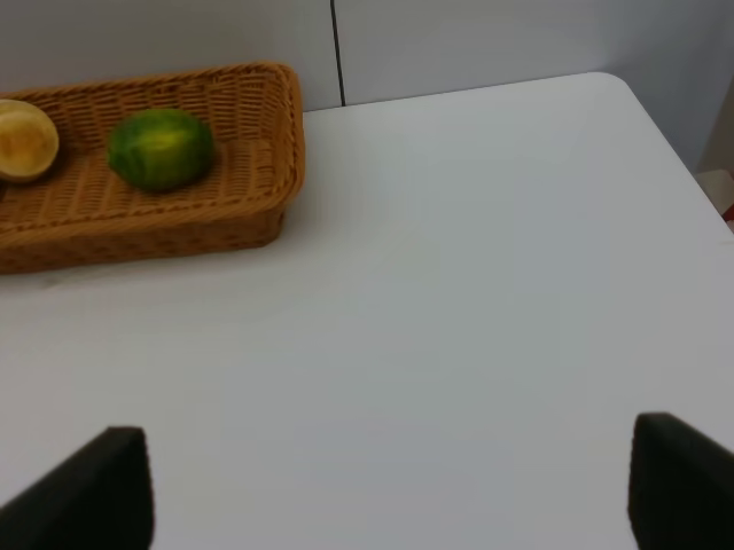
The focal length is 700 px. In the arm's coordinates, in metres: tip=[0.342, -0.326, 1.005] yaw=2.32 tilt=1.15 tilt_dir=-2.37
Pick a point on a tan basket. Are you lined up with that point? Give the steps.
Tan basket: at (229, 218)
Where the gripper would land, going straight down: below the image
Offset right in the image ≈ -0.097 m
Offset up in the image ≈ 0.301 m
Image right, in the arm's axes = (cos(yaw), sin(yaw)) = (cos(2.32), sin(2.32)) = (-0.681, 0.732)
Image up, in the arm's axes = (-sin(yaw), cos(yaw)) = (-0.732, -0.681)
Move = offset right · image right + offset up · image up = -0.097 · (-0.681, 0.732) + 0.301 · (-0.732, -0.681) = (-0.154, -0.276) m
Target = tip + move = (0.342, -0.326) + (-0.154, -0.276) = (0.188, -0.602) m
Length of the move = √((-0.154)² + (-0.276)²) = 0.316 m
Lined up (within 0.02 m)? 0.316 ≥ 0.02, so no
